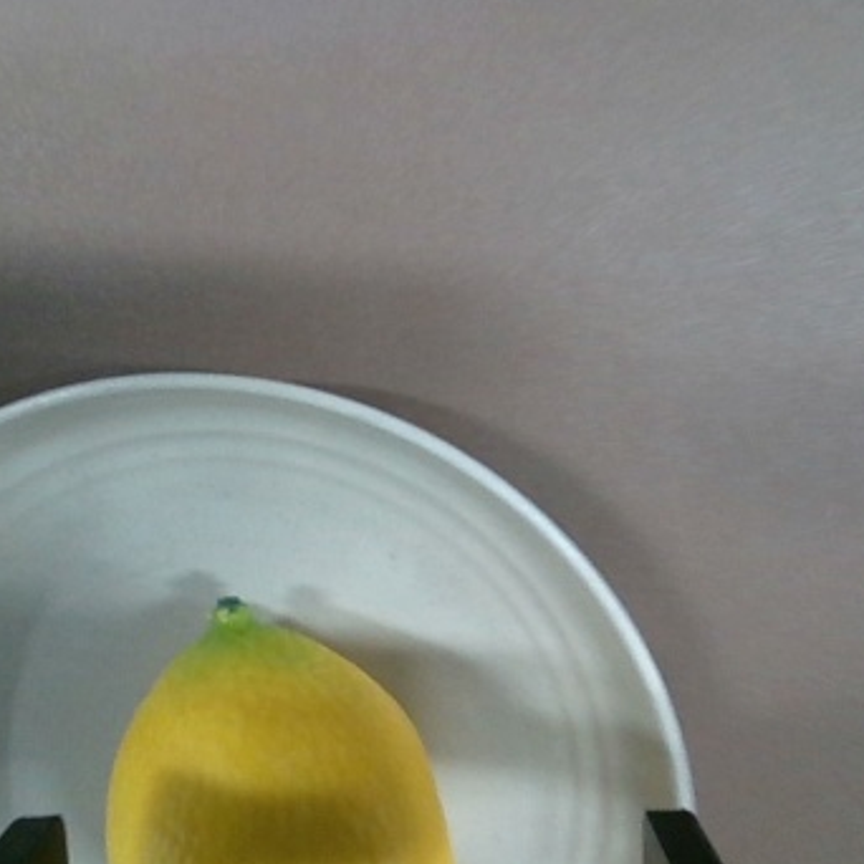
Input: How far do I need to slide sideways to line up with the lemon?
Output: Left by 0.012 metres
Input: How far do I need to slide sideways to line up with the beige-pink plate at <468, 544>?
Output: Right by 0.020 metres
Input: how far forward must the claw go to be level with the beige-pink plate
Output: 0.040 metres
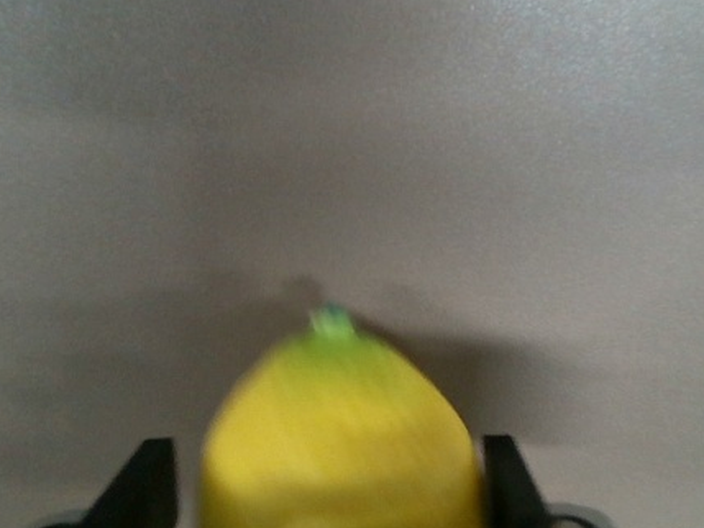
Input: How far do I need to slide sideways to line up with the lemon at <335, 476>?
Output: Right by 0.004 metres
